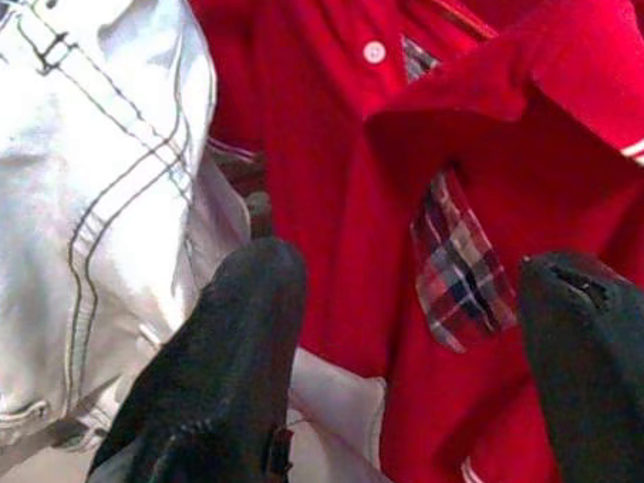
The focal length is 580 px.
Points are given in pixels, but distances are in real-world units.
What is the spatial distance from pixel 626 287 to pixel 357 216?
305mm

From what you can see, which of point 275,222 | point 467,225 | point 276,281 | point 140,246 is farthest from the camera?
point 275,222

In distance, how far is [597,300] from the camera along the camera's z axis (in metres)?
0.075

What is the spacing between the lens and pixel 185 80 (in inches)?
8.20

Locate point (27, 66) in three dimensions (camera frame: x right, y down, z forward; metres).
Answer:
(-0.080, -0.048, 0.161)

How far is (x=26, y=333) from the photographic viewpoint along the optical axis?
19.7 cm

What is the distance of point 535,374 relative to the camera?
0.093m

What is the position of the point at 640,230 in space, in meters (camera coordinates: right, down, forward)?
(0.117, -0.004, 0.204)

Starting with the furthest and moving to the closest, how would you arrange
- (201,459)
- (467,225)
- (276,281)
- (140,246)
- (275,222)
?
(275,222) → (467,225) → (140,246) → (276,281) → (201,459)

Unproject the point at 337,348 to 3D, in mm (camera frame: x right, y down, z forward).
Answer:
(13, 88, 477)

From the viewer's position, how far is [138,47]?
0.184 metres

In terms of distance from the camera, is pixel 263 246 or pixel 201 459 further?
pixel 263 246

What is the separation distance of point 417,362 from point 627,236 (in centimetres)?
22.2

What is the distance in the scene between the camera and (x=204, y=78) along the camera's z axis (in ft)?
0.717

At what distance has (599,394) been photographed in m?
0.069

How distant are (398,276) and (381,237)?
0.107ft

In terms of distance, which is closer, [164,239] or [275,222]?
[164,239]

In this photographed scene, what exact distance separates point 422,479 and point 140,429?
438 mm

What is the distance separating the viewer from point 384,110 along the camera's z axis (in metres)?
0.294

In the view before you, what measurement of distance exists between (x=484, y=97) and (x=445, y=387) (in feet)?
0.766

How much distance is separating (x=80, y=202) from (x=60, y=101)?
0.028 metres

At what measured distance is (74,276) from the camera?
0.184 meters

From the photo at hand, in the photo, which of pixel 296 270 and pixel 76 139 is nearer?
pixel 296 270
